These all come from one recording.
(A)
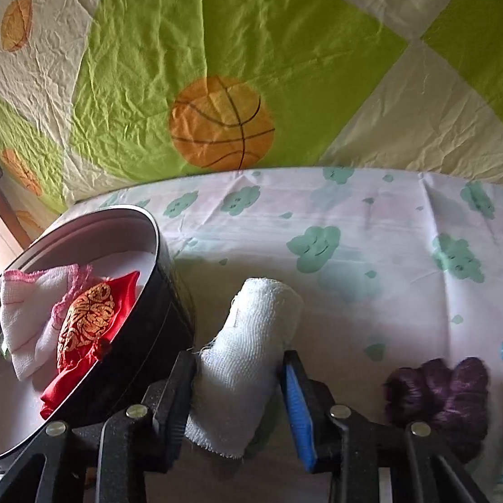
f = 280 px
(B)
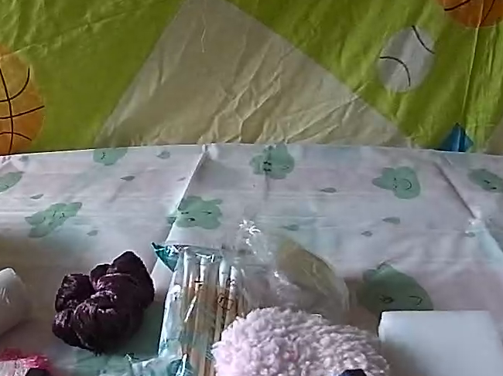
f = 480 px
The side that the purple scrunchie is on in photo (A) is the right.
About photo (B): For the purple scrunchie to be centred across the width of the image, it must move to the right.
